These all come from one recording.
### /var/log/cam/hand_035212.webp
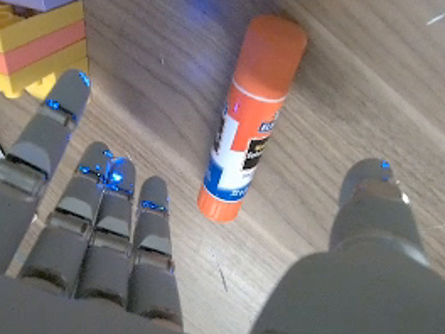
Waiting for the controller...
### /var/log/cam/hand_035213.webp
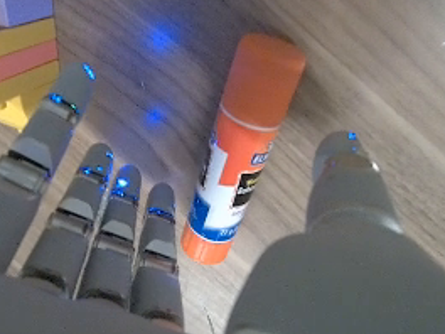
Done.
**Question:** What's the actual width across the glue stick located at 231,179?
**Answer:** 2.6 cm

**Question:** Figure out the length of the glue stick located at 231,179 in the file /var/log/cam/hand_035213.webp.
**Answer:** 10.4 cm

